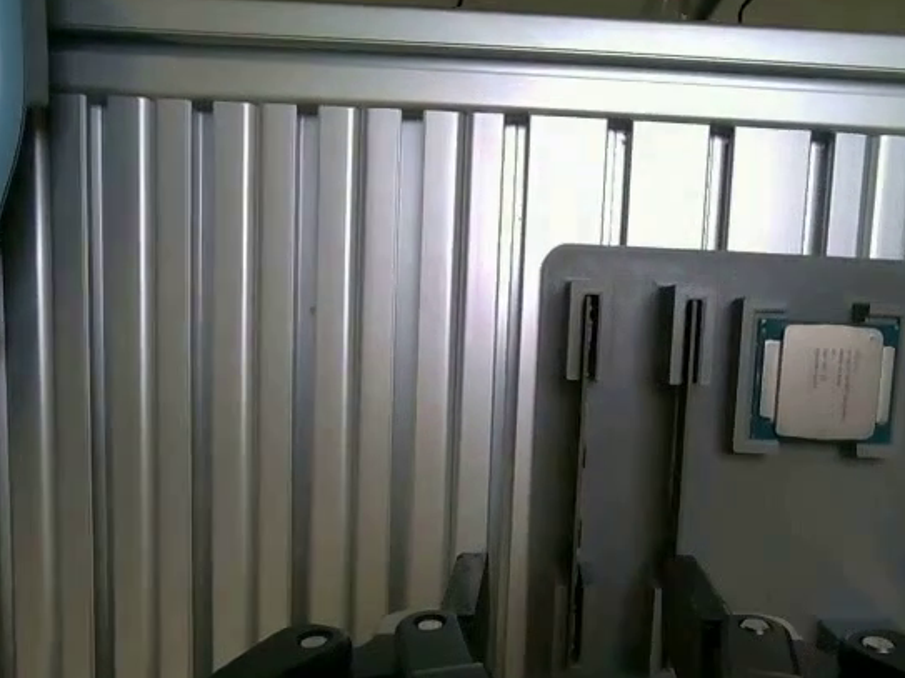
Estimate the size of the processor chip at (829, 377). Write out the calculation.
True size ≈ 4.2 cm
Opposite edges: (827, 438), (832, 324)
Size in the image = sqrt((832 - 827)^2 + (438 - 324)^2) = 114 px
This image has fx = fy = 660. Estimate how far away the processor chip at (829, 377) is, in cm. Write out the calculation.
Distance from the camera = focal length * true size / size in the image = 660 * 4.2 / 114 = 24.3 cm
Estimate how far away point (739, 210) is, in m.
0.254
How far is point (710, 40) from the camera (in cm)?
24.8
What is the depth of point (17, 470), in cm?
25.9
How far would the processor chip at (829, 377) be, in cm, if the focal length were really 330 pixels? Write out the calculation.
Distance from the camera = focal length * true size / size in the image = 330 * 4.2 / 114 = 12.2 cm
